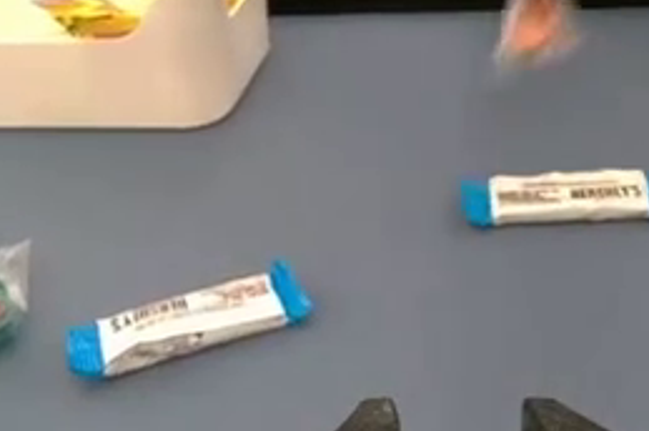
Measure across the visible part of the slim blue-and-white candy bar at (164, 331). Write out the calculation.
Physical span ~ 9.3 cm
Opposite edges: (67, 363), (301, 288)
Apparent span = sqrt((301 - 67)**2 + (363 - 288)**2) = 246 px
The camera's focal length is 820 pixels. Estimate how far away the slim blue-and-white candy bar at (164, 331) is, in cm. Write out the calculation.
Depth = focal length * physical span / apparent span = 820 * 9.3 / 246 = 31.0 cm
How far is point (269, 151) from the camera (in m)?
0.431
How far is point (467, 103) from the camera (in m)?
0.453
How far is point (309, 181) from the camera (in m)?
0.405
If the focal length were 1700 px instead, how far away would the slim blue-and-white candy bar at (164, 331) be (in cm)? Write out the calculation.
Depth = focal length * physical span / apparent span = 1700 * 9.3 / 246 = 64.3 cm
